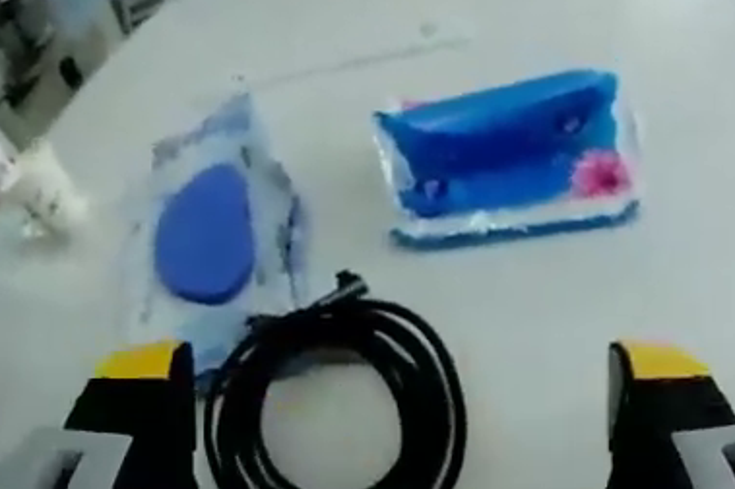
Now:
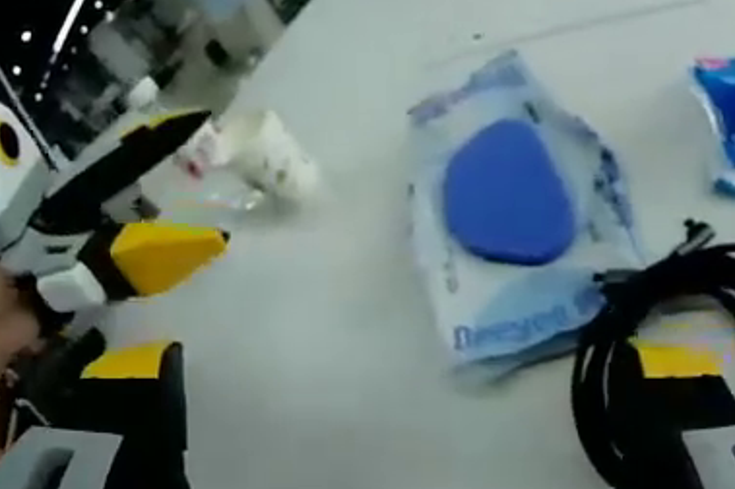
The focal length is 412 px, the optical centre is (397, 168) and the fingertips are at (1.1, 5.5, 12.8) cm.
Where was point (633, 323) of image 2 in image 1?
[268, 369]
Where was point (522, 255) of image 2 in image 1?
[202, 294]
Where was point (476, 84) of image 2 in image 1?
[207, 127]
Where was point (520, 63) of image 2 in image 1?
[249, 107]
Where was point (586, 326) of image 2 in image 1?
[222, 367]
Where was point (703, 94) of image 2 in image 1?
[385, 140]
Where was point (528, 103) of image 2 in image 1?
[244, 148]
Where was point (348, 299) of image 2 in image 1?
[84, 326]
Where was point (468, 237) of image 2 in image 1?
[166, 274]
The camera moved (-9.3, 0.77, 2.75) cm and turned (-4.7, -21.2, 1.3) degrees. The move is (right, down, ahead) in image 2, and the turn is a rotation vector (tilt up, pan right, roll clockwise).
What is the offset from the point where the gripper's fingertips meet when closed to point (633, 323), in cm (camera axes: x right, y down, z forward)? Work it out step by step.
Same point in image 1: (268, 369)
Lens distortion: too large to triangulate
Depth by eye ≈ 14.7 cm
Right of the camera ≈ 10.1 cm
Down from the camera ≈ 6.7 cm
From the fingertips = (right, down, depth) − fingertips = (10.1, 6.7, 14.7) − (1.1, 5.5, 12.8) = (9.0, 1.2, 1.9) cm
Between the fingers? no
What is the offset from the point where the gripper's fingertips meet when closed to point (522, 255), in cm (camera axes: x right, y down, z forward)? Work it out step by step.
Same point in image 1: (202, 294)
Lens distortion: too large to triangulate
Depth by eye ≈ 20.8 cm
Right of the camera ≈ 6.6 cm
Down from the camera ≈ 4.6 cm
From the fingertips = (right, down, depth) − fingertips = (6.6, 4.6, 20.8) − (1.1, 5.5, 12.8) = (5.5, -0.9, 8.0) cm
Between the fingers? no
